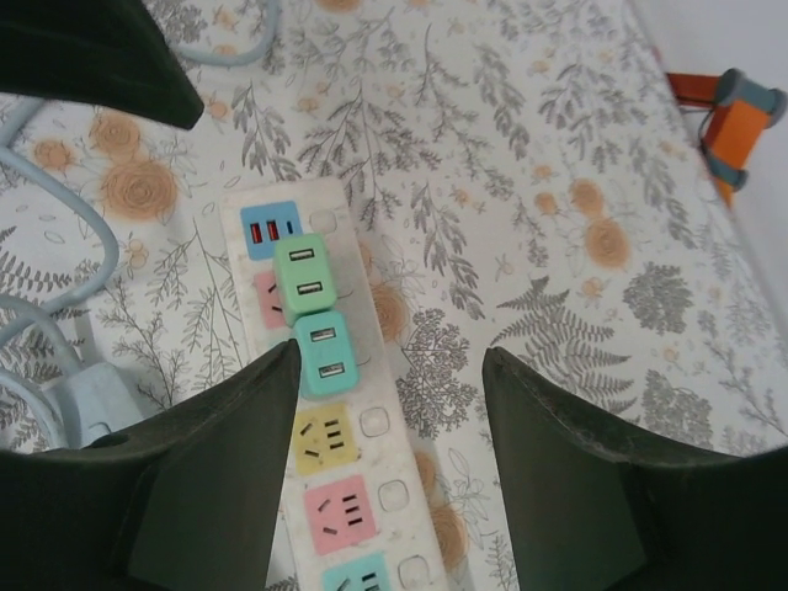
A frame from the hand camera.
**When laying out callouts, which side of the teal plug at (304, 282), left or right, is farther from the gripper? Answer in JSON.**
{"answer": "left"}

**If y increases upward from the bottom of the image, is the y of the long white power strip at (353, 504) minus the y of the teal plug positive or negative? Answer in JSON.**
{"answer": "negative"}

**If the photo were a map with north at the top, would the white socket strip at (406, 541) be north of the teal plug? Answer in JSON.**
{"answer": "no"}

